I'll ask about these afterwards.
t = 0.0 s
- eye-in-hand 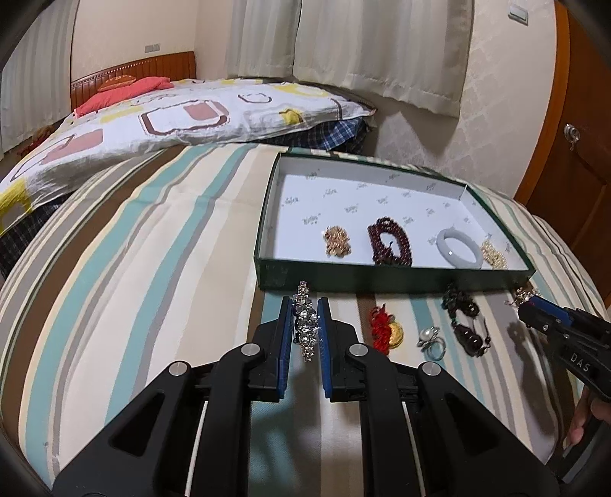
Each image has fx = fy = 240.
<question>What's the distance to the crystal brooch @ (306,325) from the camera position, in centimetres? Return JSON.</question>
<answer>{"value_cm": 12}</answer>
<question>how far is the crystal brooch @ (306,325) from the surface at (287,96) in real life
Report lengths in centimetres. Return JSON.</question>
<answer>{"value_cm": 90}</answer>
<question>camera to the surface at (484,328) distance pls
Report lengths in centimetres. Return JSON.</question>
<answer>{"value_cm": 17}</answer>
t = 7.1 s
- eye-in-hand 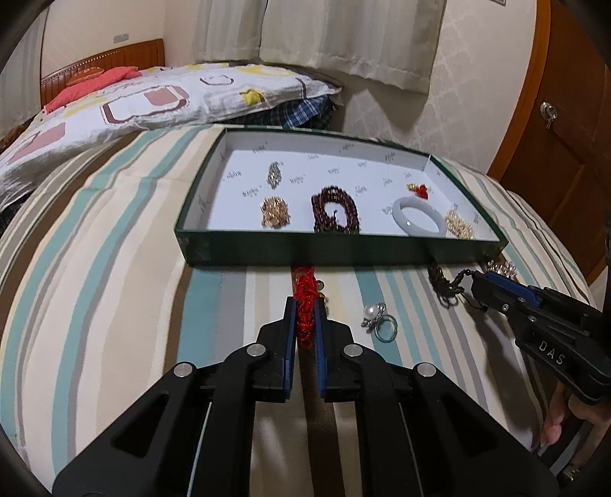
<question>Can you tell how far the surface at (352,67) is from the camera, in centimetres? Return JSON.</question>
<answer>{"value_cm": 76}</answer>
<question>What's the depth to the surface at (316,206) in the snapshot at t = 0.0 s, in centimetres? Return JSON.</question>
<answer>{"value_cm": 28}</answer>
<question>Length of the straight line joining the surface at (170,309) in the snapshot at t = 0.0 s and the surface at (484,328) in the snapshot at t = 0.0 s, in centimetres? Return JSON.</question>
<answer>{"value_cm": 28}</answer>
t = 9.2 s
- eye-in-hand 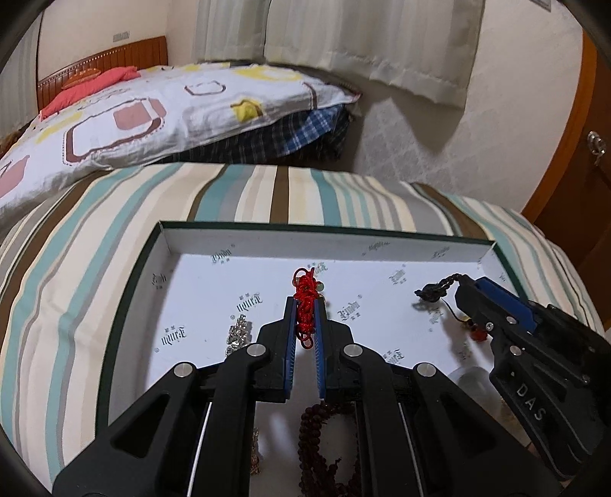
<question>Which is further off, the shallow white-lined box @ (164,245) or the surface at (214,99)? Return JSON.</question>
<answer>{"value": "surface at (214,99)"}</answer>
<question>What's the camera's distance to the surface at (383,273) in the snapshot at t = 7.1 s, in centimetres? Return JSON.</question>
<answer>{"value_cm": 19}</answer>
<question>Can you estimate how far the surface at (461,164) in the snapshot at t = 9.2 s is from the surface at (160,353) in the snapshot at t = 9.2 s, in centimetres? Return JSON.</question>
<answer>{"value_cm": 87}</answer>
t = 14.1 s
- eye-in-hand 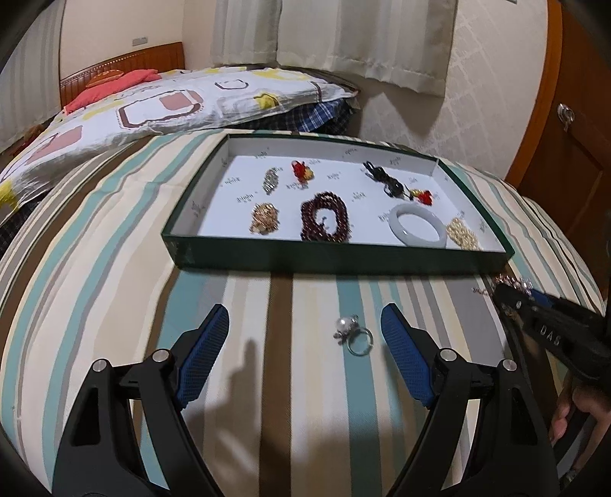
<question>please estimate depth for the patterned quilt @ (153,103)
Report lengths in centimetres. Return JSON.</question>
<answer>{"value_cm": 49}</answer>
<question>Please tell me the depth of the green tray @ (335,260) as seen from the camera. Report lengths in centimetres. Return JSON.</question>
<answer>{"value_cm": 17}</answer>
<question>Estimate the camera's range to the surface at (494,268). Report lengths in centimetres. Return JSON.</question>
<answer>{"value_cm": 19}</answer>
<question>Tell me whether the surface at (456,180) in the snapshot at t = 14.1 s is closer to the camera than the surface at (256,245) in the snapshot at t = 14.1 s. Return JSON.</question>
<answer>{"value": false}</answer>
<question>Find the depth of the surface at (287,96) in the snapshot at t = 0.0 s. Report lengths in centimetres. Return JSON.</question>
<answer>{"value_cm": 77}</answer>
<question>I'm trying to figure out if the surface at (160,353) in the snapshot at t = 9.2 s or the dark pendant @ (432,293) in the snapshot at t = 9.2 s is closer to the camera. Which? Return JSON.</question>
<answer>{"value": "surface at (160,353) in the snapshot at t = 9.2 s"}</answer>
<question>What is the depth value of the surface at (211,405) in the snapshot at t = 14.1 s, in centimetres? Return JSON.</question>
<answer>{"value_cm": 10}</answer>
